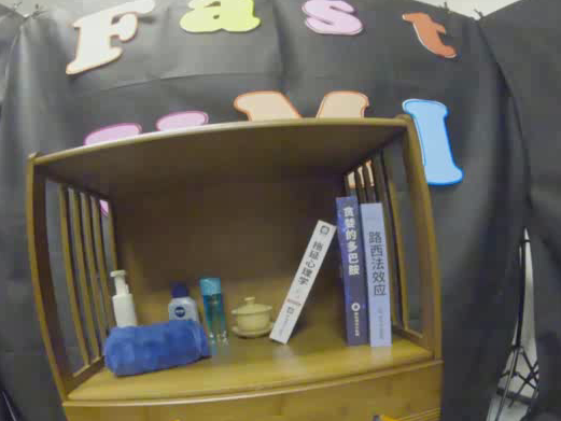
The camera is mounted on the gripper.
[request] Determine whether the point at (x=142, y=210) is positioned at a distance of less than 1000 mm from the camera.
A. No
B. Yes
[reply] B. Yes
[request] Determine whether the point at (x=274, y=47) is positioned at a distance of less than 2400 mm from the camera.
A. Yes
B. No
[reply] A. Yes
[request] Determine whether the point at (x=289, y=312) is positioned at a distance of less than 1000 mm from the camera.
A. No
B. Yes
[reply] B. Yes
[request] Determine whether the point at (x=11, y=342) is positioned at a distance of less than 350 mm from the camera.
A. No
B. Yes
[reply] A. No
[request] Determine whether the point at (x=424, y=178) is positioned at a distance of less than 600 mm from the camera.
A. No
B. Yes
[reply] B. Yes
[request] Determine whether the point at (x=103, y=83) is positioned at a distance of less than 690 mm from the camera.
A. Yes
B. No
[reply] B. No
